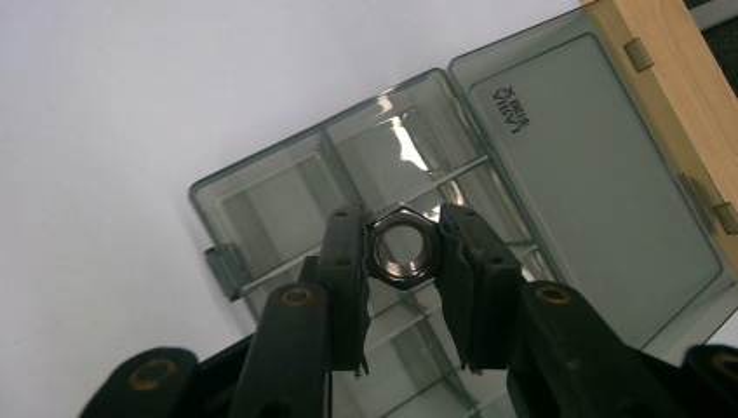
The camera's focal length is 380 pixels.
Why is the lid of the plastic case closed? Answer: The lid is actually open.
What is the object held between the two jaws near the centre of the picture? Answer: It is a metal hex nut.
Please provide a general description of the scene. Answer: A black gripper holds a metal hex nut between its two jaws. Beneath it, an open, translucent grey plastic case with several compartments rests on a white surface. A strip of light wood is visible in the upper right corner.
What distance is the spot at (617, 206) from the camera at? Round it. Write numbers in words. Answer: Twenty-three centimetres
